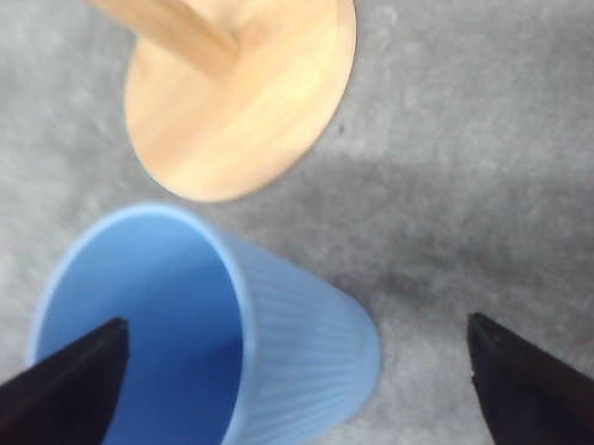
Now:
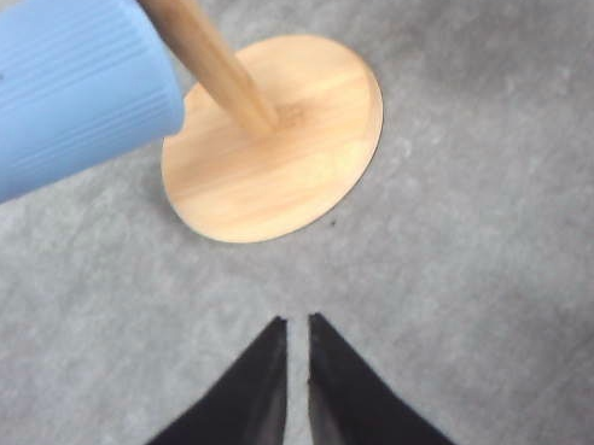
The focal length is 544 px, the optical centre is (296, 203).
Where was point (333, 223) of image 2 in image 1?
[342, 129]
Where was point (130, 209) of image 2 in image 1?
[121, 207]
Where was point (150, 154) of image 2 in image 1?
[118, 145]
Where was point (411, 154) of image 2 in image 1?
[398, 19]
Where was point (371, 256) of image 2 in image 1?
[398, 145]
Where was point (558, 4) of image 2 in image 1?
out of view
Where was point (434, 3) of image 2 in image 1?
out of view
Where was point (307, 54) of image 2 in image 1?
out of view
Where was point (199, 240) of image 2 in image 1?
[206, 208]
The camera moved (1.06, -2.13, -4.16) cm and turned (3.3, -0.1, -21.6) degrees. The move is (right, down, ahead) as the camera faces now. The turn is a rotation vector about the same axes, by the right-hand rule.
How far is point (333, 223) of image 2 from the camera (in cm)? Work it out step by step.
Match in image 1: (342, 129)
Lens distortion: small
Corrected for the turn = (342, 129) rotated by (-3.3, 0.1, 21.6) degrees = (361, 182)
Parallax in y = 182 − 223 = -41 px
Pixels from centre = 182 − 203 = -21 px
Depth = (focal length × move down − pixels from centre × move ahead) / parallax = (544 × (-2.13) − (-21) × (-4.16)) / (-41) = (-1158.72 − 87.36) / (-41) = -1246.08 / (-41) = 30.4 cm
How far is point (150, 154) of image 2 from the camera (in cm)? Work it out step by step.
Match in image 1: (118, 145)
Lens distortion: small
Corrected for the turn = (118, 145) rotated by (-3.3, 0.1, 21.6) degrees = (148, 115)
Parallax in y = 115 − 154 = -39 px
Pixels from centre = 115 − 203 = -88 px
Depth = (focal length × move down − pixels from centre × move ahead) / parallax = (544 × (-2.13) − (-88) × (-4.16)) / (-39) = (-1158.72 − 366.08) / (-39) = -1524.8 / (-39) = 39.1 cm
